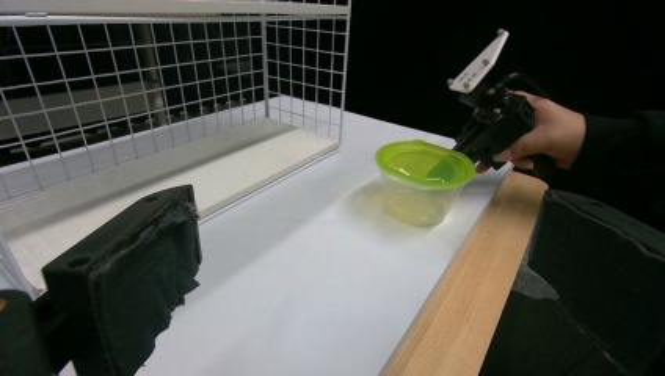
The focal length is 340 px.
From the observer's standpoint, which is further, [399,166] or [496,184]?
[496,184]

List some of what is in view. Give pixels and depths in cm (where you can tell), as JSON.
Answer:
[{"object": "white wire rack", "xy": [179, 86]}, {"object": "lime-green lid", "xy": [424, 168], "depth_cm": 39.4}]

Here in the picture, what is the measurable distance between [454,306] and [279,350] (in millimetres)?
159

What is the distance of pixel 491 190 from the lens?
448 millimetres

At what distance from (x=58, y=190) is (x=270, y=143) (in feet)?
0.83

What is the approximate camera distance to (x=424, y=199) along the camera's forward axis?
0.36 meters

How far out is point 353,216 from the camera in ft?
1.23

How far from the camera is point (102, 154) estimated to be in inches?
17.32

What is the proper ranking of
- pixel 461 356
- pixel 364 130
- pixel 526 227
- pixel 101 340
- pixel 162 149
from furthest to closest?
pixel 364 130
pixel 162 149
pixel 526 227
pixel 461 356
pixel 101 340

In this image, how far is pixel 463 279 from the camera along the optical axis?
1.079 feet

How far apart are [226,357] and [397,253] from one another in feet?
0.57

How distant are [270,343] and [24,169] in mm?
374

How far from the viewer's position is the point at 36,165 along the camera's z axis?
401 mm

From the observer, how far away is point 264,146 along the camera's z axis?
1.602 ft

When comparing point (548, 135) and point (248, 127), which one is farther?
point (248, 127)

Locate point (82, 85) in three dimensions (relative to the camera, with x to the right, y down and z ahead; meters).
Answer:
(-0.351, -0.145, 0.473)

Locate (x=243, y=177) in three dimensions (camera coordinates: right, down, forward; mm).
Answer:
(-106, -13, 406)

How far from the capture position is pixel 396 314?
10.37 inches
